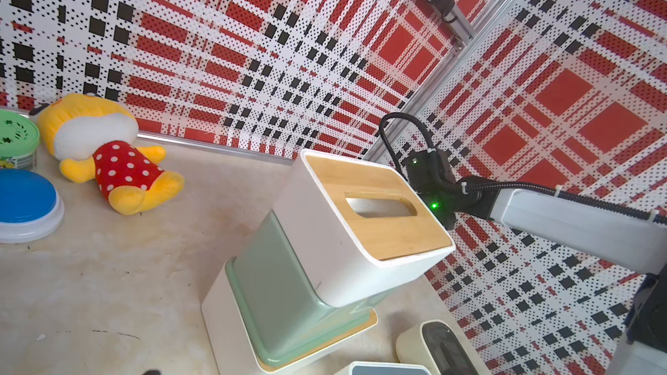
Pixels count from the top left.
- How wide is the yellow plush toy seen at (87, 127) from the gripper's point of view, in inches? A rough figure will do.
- About 5 in
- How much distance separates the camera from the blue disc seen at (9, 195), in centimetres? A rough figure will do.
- About 31 cm
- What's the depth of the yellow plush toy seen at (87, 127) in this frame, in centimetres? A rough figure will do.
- About 38 cm
